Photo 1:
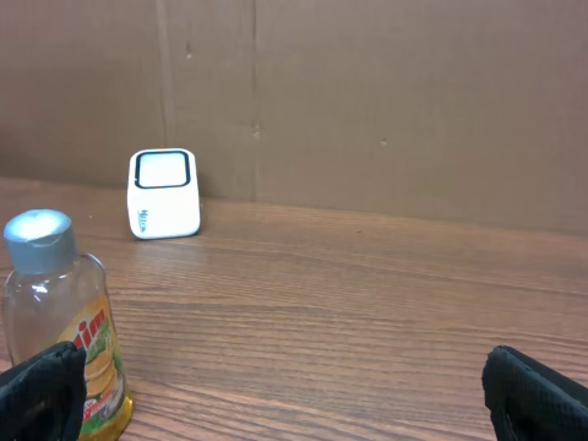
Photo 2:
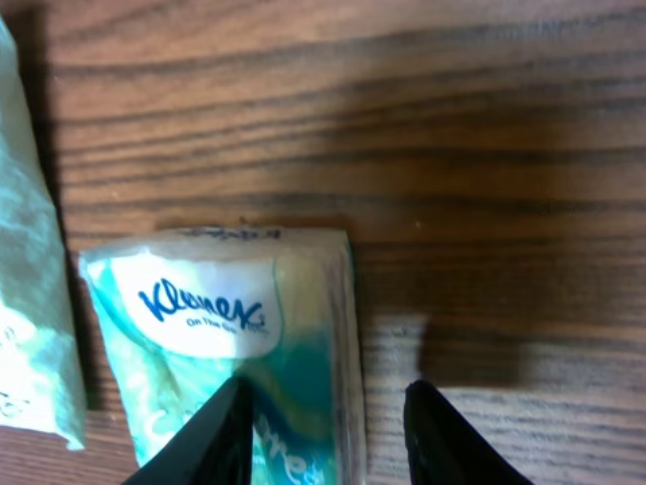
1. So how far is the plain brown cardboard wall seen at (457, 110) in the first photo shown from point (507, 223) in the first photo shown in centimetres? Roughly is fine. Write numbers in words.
Nineteen centimetres
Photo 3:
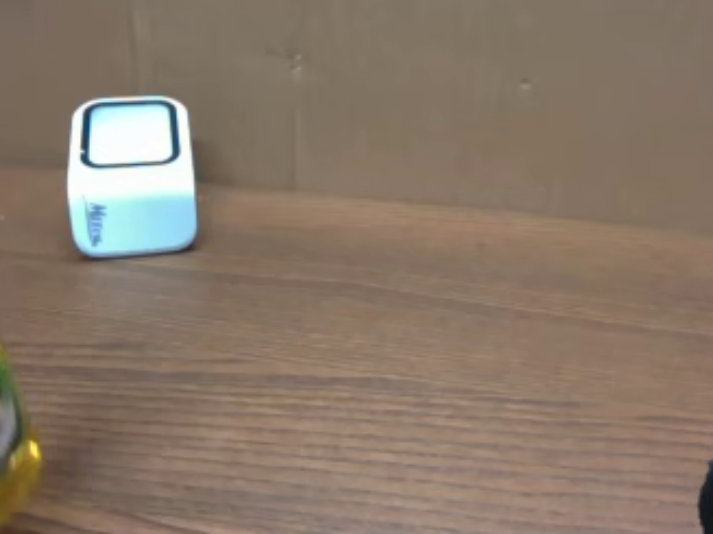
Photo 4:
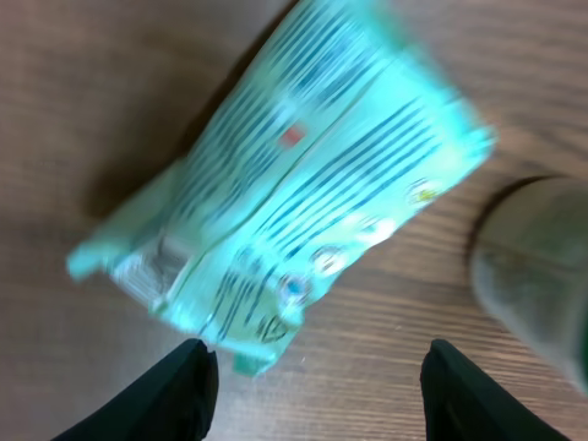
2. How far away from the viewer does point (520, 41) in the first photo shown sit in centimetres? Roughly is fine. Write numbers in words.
Fifty centimetres
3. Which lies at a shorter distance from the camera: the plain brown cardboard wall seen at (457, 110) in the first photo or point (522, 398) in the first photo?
Point (522, 398) in the first photo
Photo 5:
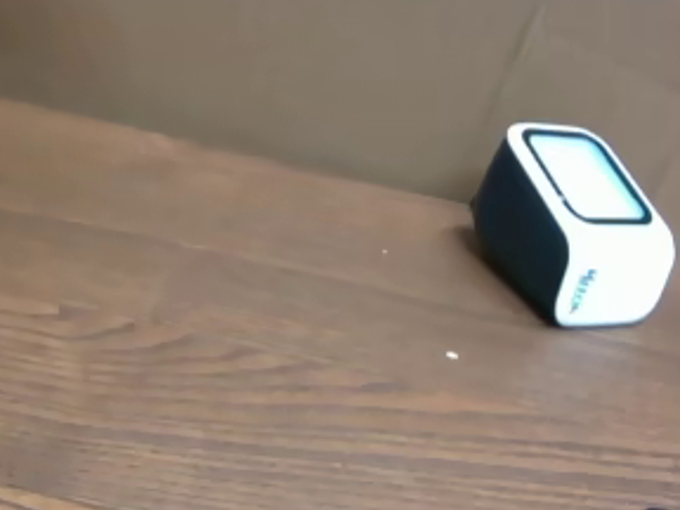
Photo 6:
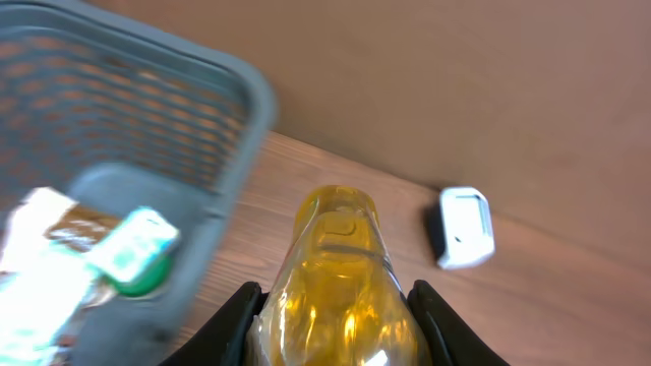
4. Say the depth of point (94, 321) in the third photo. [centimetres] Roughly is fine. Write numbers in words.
Forty-six centimetres
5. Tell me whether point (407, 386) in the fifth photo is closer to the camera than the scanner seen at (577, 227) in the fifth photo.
Yes
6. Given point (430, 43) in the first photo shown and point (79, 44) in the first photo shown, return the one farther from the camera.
Point (79, 44) in the first photo shown
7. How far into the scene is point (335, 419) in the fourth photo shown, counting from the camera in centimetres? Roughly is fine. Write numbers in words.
Nineteen centimetres
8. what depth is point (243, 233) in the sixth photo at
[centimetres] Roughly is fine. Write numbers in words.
Fifty-four centimetres
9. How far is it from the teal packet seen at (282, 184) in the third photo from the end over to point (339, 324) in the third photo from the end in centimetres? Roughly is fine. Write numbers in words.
Eight centimetres
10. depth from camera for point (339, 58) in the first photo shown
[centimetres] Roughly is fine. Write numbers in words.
Fifty-five centimetres
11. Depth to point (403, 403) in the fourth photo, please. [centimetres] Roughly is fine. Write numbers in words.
Nineteen centimetres
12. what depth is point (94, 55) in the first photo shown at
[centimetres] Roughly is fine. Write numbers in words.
Sixty centimetres
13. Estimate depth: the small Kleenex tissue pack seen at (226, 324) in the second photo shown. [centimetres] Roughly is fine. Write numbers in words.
Eight centimetres
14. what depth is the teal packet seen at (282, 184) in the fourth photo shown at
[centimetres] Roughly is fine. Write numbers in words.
Eleven centimetres
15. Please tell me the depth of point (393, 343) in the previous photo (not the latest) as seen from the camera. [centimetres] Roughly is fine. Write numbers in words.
Forty-four centimetres
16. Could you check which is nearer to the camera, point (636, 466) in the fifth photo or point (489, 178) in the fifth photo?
Point (636, 466) in the fifth photo
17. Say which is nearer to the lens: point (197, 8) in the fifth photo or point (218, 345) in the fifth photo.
Point (218, 345) in the fifth photo
